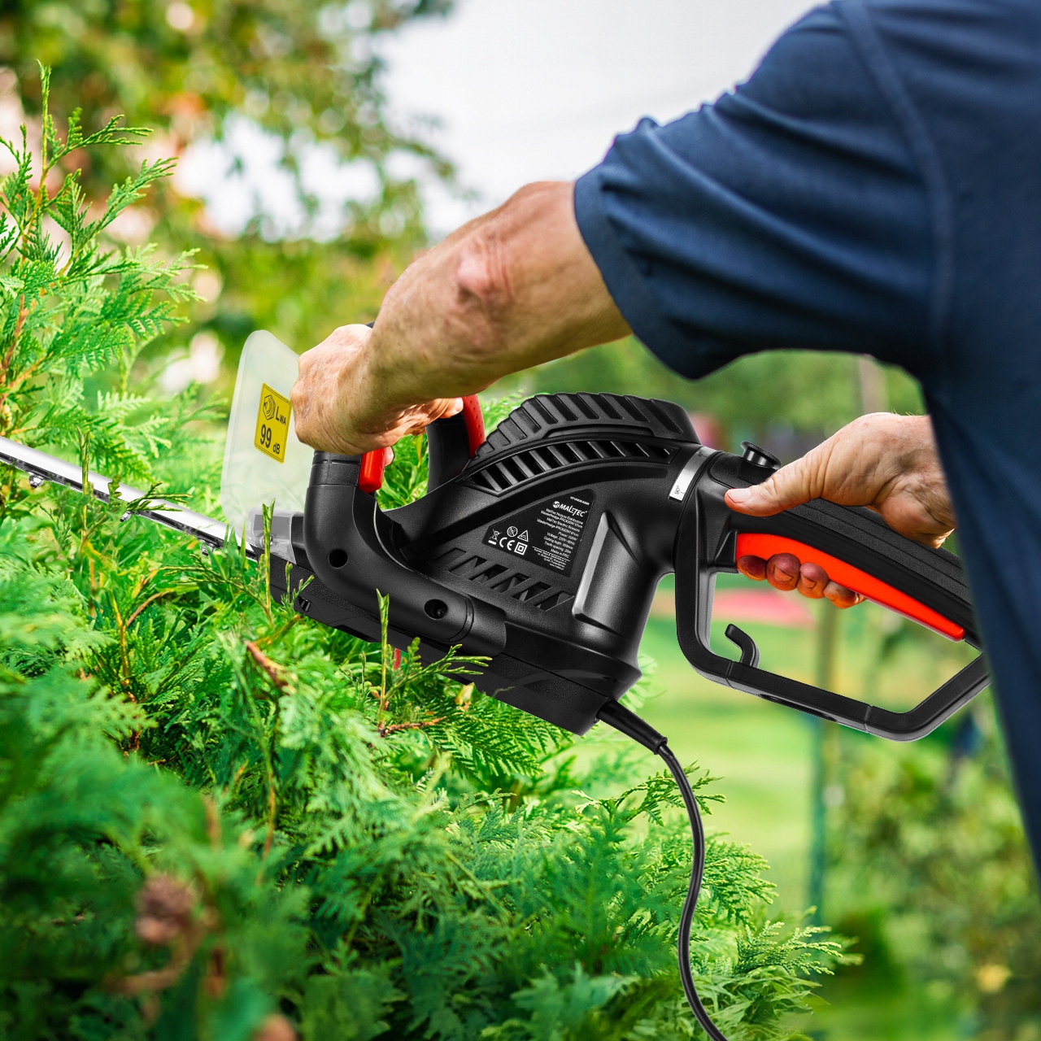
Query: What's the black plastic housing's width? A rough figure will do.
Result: 21 centimetres
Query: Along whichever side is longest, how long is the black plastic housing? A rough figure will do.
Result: 43 centimetres
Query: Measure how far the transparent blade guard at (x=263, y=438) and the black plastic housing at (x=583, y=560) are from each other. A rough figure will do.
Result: 23 centimetres
